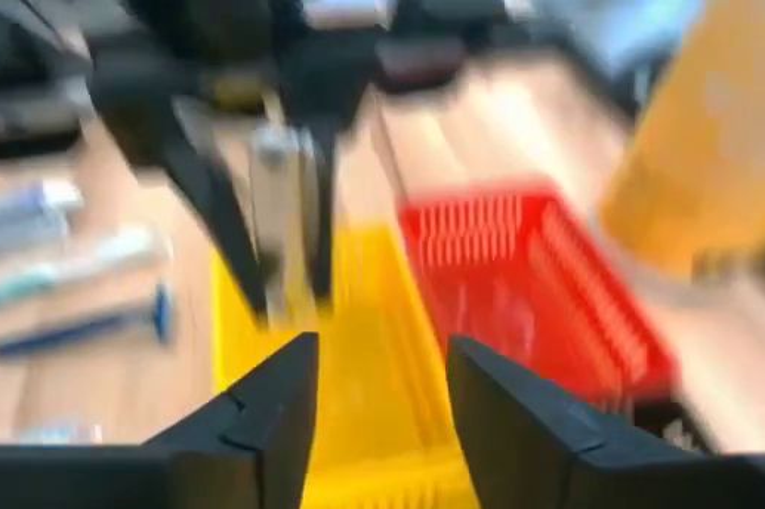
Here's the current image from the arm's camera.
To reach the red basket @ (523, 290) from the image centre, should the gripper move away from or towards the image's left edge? away from
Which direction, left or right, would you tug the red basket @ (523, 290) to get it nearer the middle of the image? left
